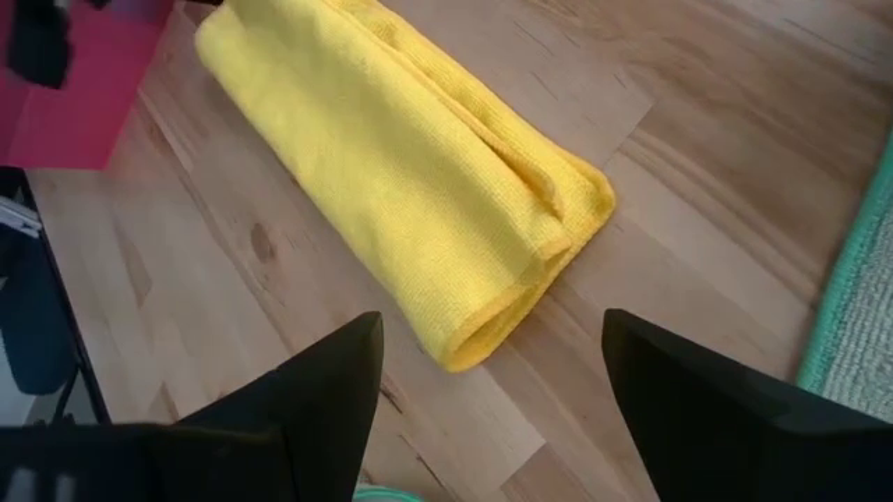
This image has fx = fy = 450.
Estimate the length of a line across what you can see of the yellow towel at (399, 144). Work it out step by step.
Real size ≈ 9.9 cm
Endpoints: (320, 207), (481, 82)
Apparent size = √((481 − 320)² + (207 − 82)²) = 204 px
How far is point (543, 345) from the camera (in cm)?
18.6
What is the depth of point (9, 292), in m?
1.343
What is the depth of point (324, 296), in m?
0.259
